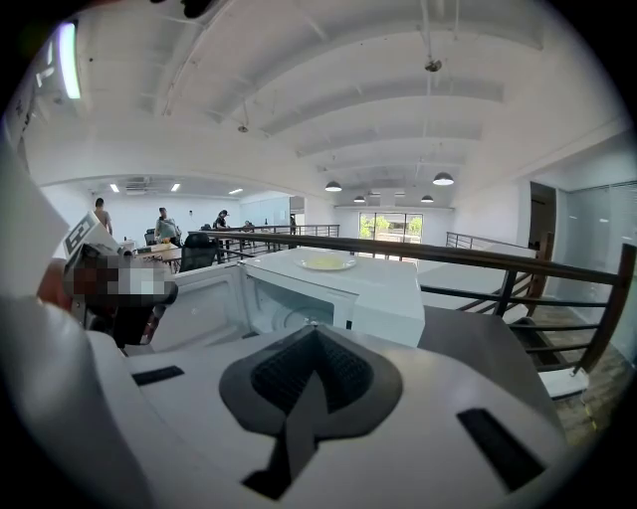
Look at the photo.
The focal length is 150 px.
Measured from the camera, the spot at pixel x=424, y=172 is 4.3 meters away.
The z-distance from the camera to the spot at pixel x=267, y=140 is 3.7 meters.
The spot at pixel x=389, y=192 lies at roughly 5.9 meters from the camera.
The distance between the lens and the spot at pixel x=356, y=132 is 3.3 meters.
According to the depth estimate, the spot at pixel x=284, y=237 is 1.2 meters from the camera.
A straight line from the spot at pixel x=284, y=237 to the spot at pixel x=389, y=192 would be 6.4 meters long.
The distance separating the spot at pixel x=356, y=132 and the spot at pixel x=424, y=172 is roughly 3.0 meters.
